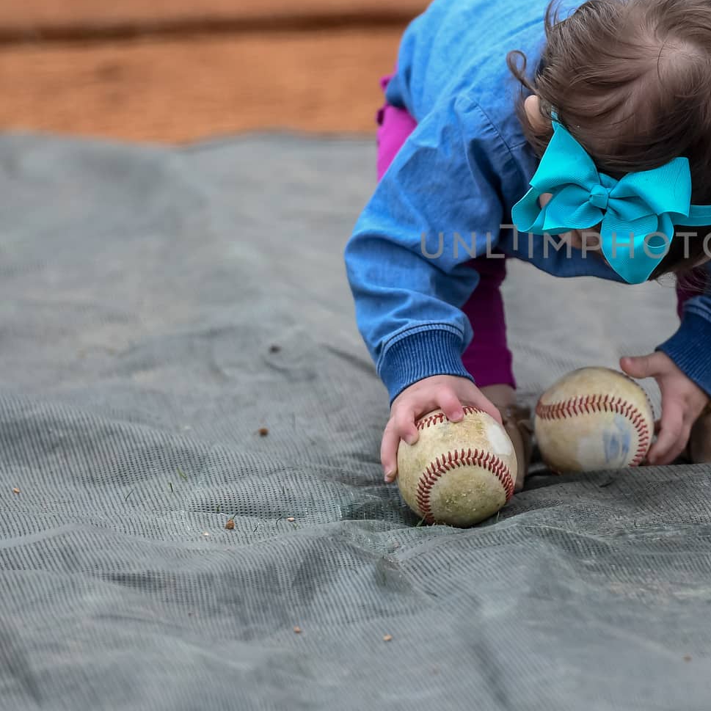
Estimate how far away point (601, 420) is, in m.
3.676
